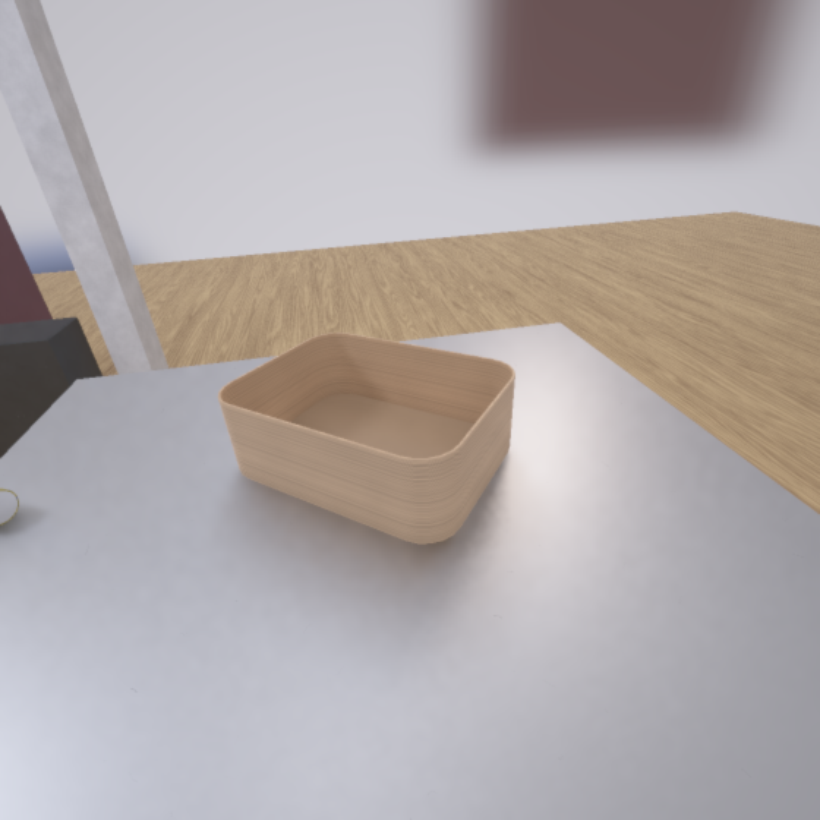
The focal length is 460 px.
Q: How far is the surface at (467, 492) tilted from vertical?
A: about 0 deg
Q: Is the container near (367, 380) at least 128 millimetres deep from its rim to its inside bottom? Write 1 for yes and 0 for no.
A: 0
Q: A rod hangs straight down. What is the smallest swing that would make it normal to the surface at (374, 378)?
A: about 90 deg
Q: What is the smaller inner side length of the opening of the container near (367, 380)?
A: about 142 millimetres
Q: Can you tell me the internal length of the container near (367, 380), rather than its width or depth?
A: about 190 millimetres
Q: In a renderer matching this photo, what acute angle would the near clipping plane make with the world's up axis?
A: about 31 deg
